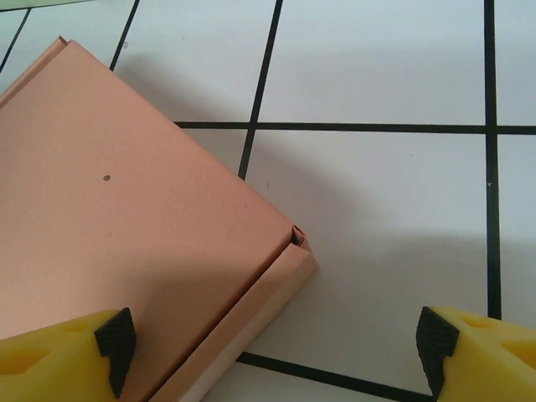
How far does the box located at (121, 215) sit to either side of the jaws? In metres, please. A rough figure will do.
Approximately 0.05 metres to the left.

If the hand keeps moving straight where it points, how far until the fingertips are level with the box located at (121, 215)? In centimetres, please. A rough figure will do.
Looks like 3 centimetres.

